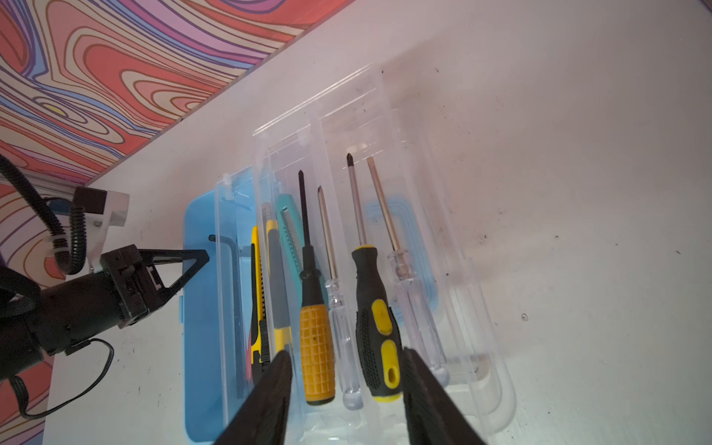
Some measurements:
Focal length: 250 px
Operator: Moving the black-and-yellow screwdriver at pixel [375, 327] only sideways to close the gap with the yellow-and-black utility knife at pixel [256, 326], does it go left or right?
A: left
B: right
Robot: A
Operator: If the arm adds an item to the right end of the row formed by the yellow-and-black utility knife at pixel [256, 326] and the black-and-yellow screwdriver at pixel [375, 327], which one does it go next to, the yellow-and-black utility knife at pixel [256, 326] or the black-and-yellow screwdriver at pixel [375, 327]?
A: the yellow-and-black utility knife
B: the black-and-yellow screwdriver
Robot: B
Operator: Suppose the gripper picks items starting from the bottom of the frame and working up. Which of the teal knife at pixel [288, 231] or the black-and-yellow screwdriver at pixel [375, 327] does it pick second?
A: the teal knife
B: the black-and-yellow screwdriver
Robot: A
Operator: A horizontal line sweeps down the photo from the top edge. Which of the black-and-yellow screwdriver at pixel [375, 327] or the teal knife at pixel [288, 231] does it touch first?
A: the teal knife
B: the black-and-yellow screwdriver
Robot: A
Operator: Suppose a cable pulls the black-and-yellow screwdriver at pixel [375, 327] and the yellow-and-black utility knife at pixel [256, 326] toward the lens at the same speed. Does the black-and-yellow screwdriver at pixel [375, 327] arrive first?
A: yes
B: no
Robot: A
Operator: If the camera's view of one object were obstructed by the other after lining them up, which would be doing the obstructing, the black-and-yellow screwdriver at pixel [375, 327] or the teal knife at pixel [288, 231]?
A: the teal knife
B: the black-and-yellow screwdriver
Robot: B
